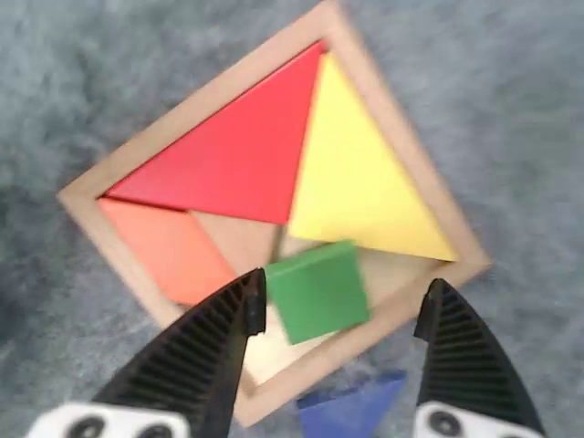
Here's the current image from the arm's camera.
Prompt: depth of the point at <26, 259> relative to the point at <439, 283>, how much more
Response: 5.2 centimeters

Prompt: Looking at this photo, what's the depth of the point at <313, 169>?
Response: 15.8 centimeters

Prompt: What's the camera's distance to the point at <73, 99>?
Response: 15.9 centimeters

Prompt: If you stretched a string from the point at <453, 216> straight to the point at <26, 259>, how long would it be?
Response: 17.2 centimeters

Prompt: What is the distance between the camera and the point at <453, 216>?
Response: 16.5 centimeters

Prompt: i need the depth for the point at <261, 408>
Response: 17.2 centimeters

